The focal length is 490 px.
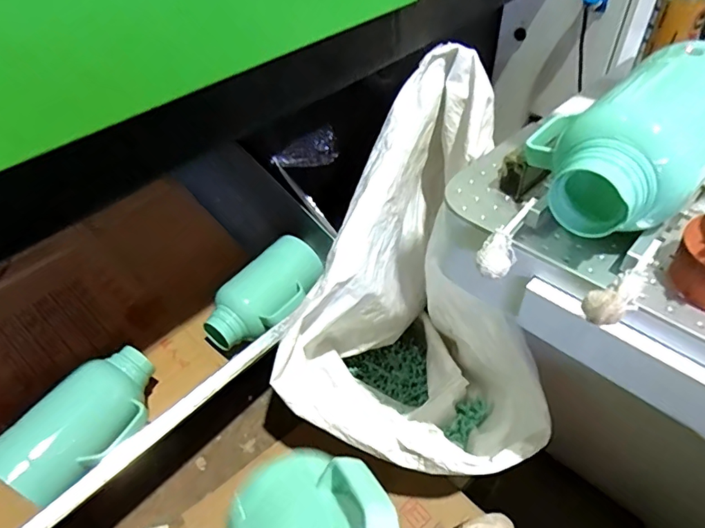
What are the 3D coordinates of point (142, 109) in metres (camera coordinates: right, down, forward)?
(-0.207, -0.152, 0.477)

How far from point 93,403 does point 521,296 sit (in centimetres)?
64.1

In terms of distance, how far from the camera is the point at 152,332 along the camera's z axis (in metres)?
0.911

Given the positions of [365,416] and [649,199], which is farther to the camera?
[365,416]

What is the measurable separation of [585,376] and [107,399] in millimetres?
856

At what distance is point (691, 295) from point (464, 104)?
62.2cm

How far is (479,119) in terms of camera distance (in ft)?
3.005

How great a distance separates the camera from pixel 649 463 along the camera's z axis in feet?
2.908

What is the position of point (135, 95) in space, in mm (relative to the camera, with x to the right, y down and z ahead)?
(-191, -149, 427)

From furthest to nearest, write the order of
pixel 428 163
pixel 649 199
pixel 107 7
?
pixel 428 163, pixel 649 199, pixel 107 7

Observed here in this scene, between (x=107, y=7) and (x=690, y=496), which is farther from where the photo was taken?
(x=690, y=496)

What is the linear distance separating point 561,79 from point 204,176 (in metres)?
0.959

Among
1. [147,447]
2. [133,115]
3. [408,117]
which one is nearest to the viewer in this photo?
[133,115]

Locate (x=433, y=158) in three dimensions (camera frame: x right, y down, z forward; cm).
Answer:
(17.3, -22.4, 103.3)

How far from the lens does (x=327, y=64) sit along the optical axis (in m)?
0.688

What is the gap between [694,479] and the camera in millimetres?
830

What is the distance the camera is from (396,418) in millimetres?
750

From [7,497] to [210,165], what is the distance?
67.4 cm

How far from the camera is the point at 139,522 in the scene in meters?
0.856

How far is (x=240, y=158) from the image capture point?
1.037 meters

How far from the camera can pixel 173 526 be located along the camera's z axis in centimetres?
83.9

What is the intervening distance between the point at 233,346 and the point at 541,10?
3.748ft

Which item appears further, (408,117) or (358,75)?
(408,117)
